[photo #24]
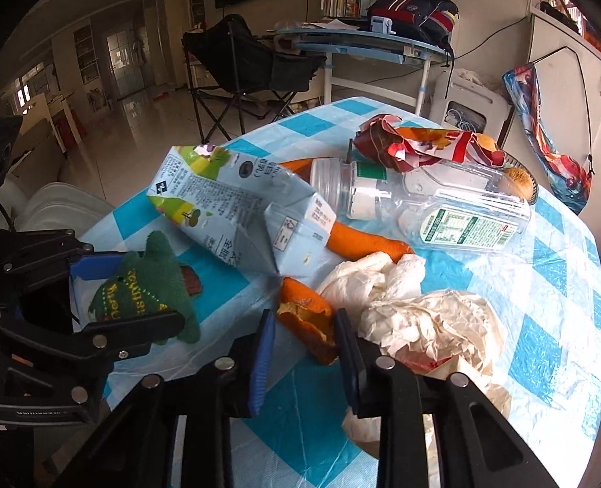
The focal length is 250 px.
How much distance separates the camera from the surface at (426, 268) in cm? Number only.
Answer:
14.5
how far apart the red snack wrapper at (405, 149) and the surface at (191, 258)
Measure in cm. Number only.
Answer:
14.5
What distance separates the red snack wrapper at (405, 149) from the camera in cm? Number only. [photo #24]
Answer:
11.5
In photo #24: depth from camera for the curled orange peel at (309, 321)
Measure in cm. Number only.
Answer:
11.0
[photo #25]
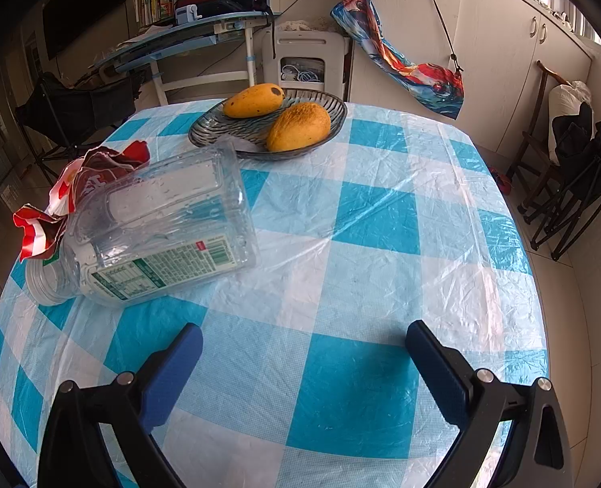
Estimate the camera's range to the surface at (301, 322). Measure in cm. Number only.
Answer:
11.0
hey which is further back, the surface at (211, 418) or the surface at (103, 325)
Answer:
surface at (103, 325)
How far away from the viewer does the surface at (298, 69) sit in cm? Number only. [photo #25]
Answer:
85.2
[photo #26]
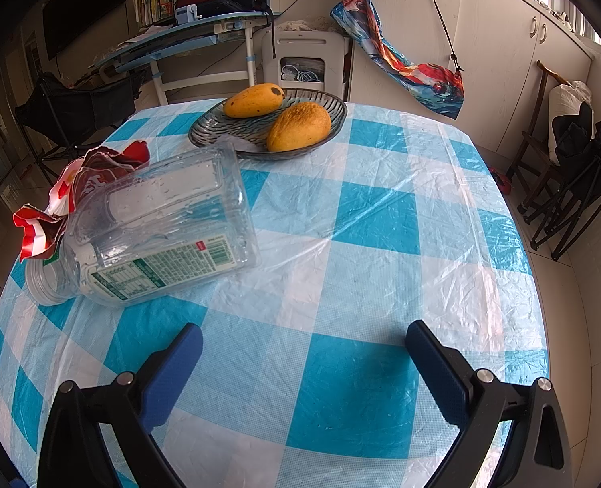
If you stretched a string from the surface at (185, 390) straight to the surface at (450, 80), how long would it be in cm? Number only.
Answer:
110.3
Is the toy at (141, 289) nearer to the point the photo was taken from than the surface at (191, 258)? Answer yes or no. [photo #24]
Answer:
Yes.
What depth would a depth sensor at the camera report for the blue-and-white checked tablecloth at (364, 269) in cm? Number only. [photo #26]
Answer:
12.6
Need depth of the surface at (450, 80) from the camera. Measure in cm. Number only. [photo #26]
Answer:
66.2
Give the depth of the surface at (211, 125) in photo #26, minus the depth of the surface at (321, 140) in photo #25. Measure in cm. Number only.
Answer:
3.9
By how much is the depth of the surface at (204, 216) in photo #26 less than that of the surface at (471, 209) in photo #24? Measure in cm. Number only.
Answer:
3.0
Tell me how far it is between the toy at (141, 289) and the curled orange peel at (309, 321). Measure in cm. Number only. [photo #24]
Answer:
8.5
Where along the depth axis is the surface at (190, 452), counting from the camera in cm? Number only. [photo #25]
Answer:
7.0
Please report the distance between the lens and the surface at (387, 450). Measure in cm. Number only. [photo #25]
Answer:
7.1
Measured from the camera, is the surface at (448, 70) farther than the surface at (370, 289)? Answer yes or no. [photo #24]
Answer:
Yes.
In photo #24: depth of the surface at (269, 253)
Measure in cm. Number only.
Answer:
11.2
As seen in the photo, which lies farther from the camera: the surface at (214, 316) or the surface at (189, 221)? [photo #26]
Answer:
surface at (214, 316)
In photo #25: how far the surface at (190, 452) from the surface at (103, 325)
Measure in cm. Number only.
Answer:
8.9
